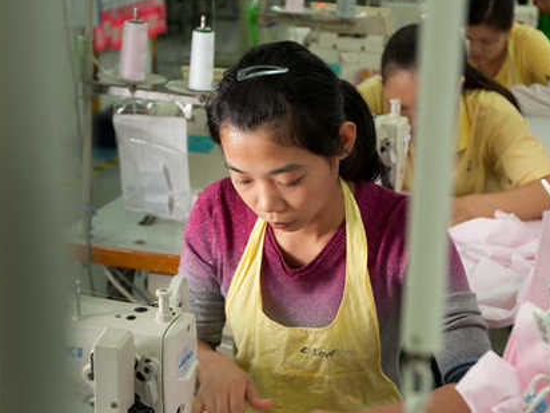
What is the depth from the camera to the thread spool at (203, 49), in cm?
308.4
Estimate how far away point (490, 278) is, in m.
2.744
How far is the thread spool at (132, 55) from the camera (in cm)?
318.9
